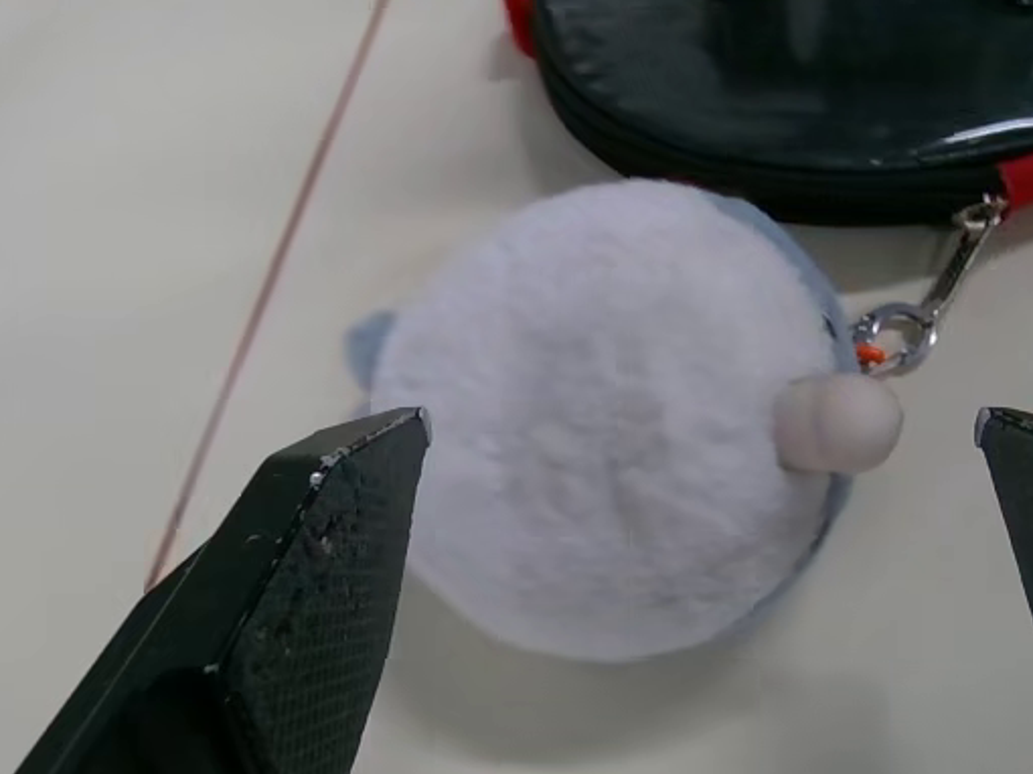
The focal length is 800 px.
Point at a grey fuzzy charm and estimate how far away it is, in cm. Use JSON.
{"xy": [630, 430], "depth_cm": 12.0}
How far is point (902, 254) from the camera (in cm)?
17.4
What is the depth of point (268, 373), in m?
0.196
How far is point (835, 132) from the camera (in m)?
0.182
